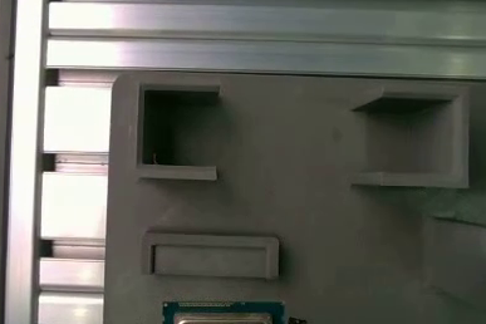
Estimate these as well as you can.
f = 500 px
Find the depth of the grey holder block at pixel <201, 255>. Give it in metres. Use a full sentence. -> Relative to the camera, the grey holder block at pixel <201, 255> sits at a depth of 0.213 m.
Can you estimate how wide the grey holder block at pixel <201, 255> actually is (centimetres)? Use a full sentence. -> The width of the grey holder block at pixel <201, 255> is 1.8 cm.
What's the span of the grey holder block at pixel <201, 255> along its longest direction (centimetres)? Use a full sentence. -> The object referred to as the grey holder block at pixel <201, 255> is roughly 5.8 cm long.
